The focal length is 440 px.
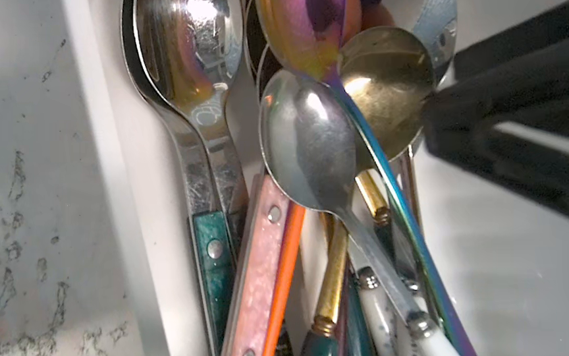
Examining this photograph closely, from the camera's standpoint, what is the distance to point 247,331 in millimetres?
155

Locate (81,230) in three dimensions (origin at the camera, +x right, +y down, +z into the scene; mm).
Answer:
(-74, 18, 150)

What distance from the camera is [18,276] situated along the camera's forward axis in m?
0.138

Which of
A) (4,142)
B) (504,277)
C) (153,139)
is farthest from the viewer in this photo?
(504,277)

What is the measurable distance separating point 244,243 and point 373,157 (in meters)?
0.050

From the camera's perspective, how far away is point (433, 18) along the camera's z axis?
0.181 m

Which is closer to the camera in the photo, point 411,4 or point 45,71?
point 45,71

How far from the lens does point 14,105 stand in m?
0.138

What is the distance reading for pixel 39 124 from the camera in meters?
0.143

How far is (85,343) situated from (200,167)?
0.071 m

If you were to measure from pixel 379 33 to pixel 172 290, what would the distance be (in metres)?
0.114

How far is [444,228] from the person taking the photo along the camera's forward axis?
0.223 meters

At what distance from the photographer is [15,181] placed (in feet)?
0.454

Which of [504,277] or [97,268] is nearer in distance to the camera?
[97,268]

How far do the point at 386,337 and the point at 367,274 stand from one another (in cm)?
2.2

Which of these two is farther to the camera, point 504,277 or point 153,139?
point 504,277

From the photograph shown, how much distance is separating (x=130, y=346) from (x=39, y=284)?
3.9cm

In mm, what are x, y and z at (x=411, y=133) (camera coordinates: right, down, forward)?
(42, -15, 175)

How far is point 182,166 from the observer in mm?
162

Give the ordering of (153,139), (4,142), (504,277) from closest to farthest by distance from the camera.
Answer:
(4,142), (153,139), (504,277)

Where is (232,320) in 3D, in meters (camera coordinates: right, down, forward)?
(-0.020, 0.045, 0.155)

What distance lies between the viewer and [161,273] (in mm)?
162

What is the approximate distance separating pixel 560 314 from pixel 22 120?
0.209 metres
